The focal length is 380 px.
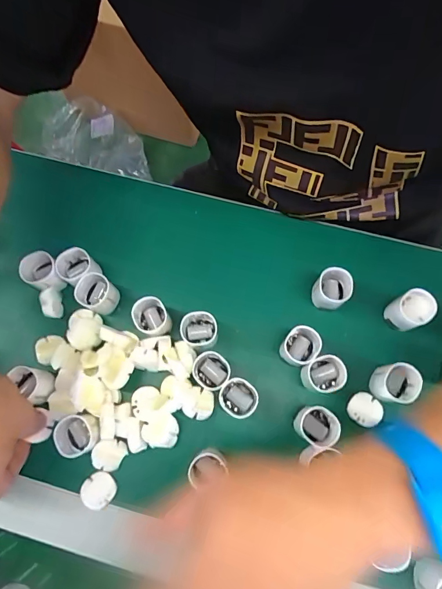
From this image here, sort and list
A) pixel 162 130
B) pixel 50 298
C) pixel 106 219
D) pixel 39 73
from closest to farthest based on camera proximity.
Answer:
pixel 39 73 < pixel 50 298 < pixel 106 219 < pixel 162 130

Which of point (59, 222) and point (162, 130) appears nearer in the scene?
point (59, 222)

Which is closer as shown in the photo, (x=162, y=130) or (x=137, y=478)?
(x=137, y=478)

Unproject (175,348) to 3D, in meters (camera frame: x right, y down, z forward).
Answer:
(-0.038, 0.045, 0.315)

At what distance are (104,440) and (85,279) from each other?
137 mm

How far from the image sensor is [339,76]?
0.942 feet

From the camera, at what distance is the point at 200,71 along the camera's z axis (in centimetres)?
29.1

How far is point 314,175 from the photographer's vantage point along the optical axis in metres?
0.315

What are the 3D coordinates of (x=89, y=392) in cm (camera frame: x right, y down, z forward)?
(-10.6, 7.9, 30.4)

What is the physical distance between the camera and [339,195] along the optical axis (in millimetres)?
332

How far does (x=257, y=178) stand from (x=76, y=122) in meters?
0.967

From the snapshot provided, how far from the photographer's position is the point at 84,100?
1093 mm

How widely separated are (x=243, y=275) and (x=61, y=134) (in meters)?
0.944

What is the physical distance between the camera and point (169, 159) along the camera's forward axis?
4.237 ft

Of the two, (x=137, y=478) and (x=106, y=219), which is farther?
(x=106, y=219)

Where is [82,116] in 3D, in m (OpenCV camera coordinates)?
(-0.397, -0.508, 1.084)

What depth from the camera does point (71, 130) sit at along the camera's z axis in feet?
3.646

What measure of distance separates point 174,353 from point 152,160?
3.559 feet

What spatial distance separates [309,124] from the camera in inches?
11.17

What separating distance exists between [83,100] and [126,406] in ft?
3.463

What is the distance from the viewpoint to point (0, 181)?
0.291 m

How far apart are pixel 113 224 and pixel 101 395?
17.0 cm

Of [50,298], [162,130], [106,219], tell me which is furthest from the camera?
[162,130]
